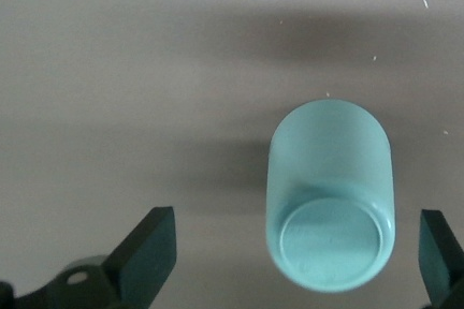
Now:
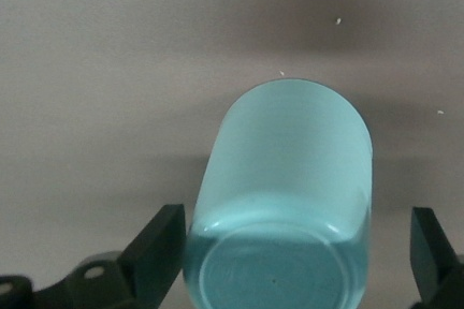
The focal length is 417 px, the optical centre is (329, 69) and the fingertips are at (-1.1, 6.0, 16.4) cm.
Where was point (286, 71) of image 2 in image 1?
[331, 92]
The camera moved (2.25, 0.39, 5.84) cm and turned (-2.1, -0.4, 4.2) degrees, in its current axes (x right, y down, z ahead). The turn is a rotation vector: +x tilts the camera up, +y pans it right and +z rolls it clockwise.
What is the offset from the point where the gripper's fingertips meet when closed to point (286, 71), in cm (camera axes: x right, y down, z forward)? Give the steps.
In image 1: (331, 92)
Lens distortion: small
With the camera's turn undone = (331, 92) rotated by (2.1, 0.4, -4.2) degrees = (335, 76)
Shift in x = 335 - 286 = 49 px
Pixels from centre = 335 - 329 = 6 px
Depth = (focal length * move right - pixels from centre * move ahead) / shift = (417 * 2.25 - 6 * 5.84) / 49 = (938.25 - 35.04) / 49 = 903.21 / 49 = 18.4 cm
Right of the camera = (x - centre x) * depth / focal length = (286 - 329) * 18.4 / 417 = -1.9 cm
Down from the camera = (y - centre y) * depth / focal length = (71 - 69) * 18.4 / 417 = 0.1 cm
From the fingertips = (right, down, depth) - fingertips = (-1.9, 0.1, 18.4) - (-1.1, 6.0, 16.4) = (-0.8, -5.9, 2.0) cm
Between the fingers? no
